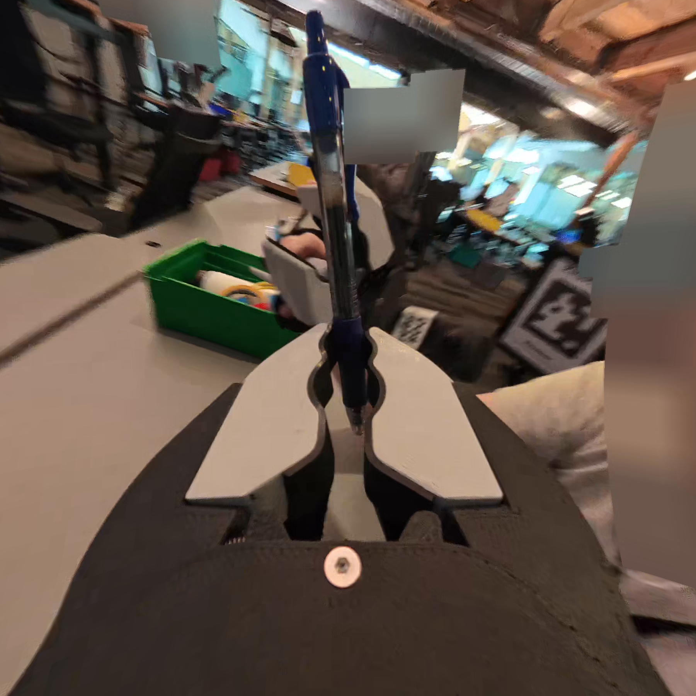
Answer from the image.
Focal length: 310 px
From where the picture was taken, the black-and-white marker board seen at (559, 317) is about 77.6 cm away.
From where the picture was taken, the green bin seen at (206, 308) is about 50.2 cm away.
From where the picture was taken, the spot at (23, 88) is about 199.1 cm away.
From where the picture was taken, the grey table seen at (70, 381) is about 40.0 cm away.
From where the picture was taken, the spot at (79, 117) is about 228.4 cm away.
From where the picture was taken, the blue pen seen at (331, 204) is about 10.4 cm away.
